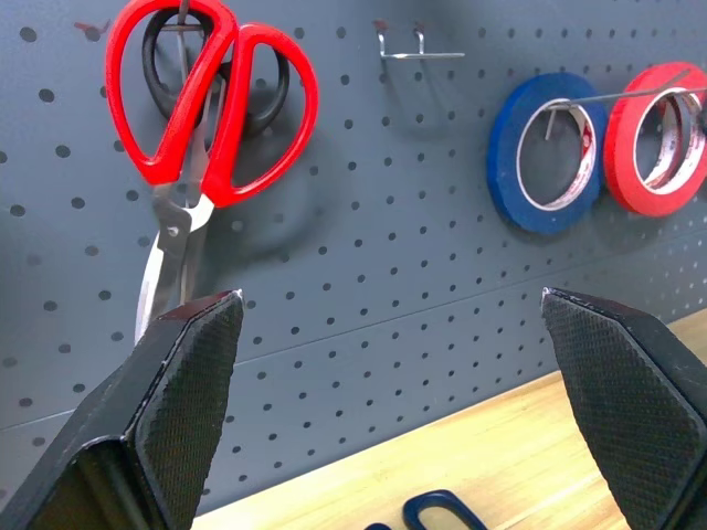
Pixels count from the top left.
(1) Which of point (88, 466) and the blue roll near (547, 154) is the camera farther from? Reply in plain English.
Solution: As for point (88, 466) and the blue roll near (547, 154), the farther away is the blue roll near (547, 154).
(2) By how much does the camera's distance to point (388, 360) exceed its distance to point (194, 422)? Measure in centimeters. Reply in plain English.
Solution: With point (194, 422) set to zero depth, point (388, 360) sits at 25.3 cm.
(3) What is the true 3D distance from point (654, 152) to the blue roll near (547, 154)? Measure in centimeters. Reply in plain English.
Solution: The 3D distance between point (654, 152) and the blue roll near (547, 154) comes to 11.4 cm.
